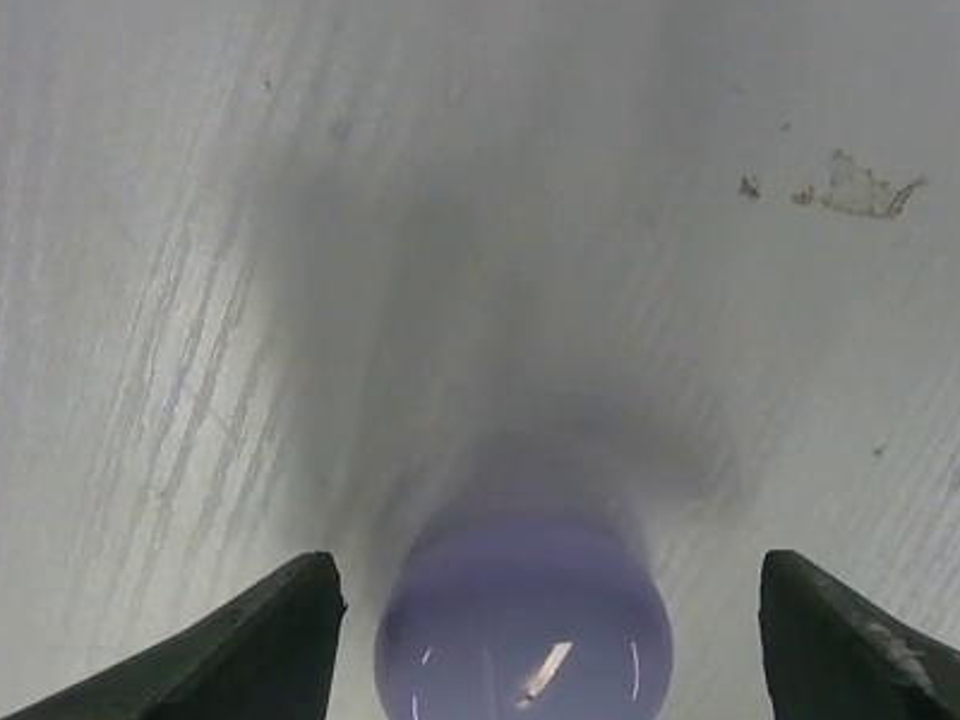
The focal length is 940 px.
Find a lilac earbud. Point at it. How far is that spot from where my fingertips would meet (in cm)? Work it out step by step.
Where the fingertips would meet: at (544, 572), depth ≈ 14.9 cm
Lilac earbud: at (526, 634), depth ≈ 14.3 cm
Ahead = object depth - fingertip depth = 14.3 - 14.9 = -0.6 cm
Right of the fingertips ≈ -0.3 cm
Down from the fingertips ≈ 0.9 cm
Distance = sqrt(ahead^2 + right^2 + down^2) = sqrt((-0.6)^2 + (-0.3)^2 + 0.9^2) = 1.1 cm
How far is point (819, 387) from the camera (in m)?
0.15
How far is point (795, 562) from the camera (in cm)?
13.7
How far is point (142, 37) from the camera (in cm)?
12.4
